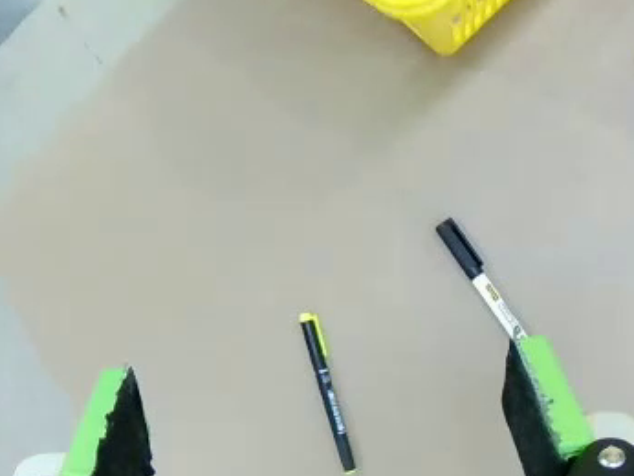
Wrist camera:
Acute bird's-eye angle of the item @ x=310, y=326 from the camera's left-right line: 74 degrees
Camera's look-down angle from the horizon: 73 degrees
